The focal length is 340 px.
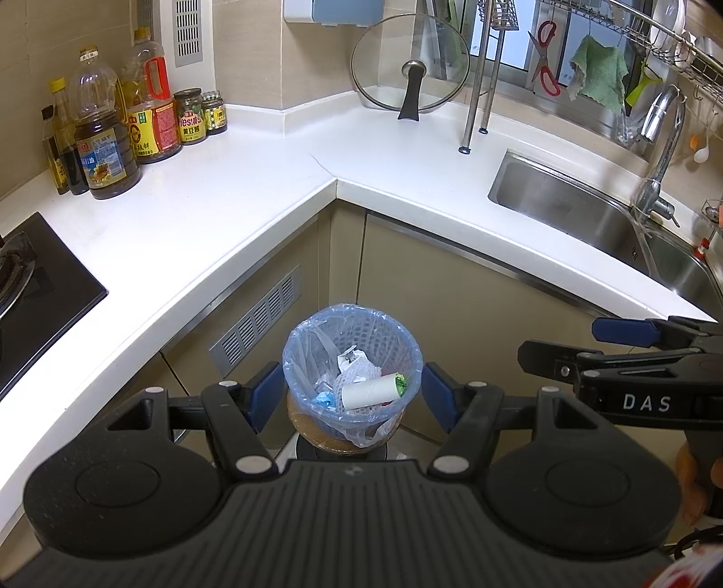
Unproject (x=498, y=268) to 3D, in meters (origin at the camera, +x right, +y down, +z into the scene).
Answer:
(0.230, -0.027, 0.494)

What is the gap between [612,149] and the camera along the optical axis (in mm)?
685

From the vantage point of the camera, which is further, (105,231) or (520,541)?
(105,231)

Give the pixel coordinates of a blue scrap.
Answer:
[326, 400]

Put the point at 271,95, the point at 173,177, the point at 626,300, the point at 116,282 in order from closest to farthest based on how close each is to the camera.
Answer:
the point at 116,282
the point at 626,300
the point at 173,177
the point at 271,95

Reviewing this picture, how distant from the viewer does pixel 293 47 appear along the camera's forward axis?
56.9 centimetres

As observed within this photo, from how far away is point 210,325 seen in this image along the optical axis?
422 millimetres

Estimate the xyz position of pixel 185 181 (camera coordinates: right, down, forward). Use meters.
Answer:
(-0.295, -0.184, 0.519)

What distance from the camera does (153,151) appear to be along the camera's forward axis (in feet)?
1.843

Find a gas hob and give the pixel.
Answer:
[27,290]

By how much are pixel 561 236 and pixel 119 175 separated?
767 millimetres

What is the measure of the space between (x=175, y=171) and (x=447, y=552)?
0.673 meters

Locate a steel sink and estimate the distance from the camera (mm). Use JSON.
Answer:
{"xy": [588, 213], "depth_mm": 722}

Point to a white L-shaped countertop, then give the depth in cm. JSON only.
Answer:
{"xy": [253, 204], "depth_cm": 46.8}

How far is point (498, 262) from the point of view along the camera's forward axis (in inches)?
19.16

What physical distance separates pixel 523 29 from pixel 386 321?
995mm

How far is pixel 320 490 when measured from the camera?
0.053m

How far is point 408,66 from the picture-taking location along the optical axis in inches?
28.59

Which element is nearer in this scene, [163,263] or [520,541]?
[520,541]

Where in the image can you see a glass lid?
(409,68)

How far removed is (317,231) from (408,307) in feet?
0.758

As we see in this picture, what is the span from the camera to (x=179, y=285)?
1.119 ft

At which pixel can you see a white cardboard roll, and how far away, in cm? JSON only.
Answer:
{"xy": [371, 394], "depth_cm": 56.5}
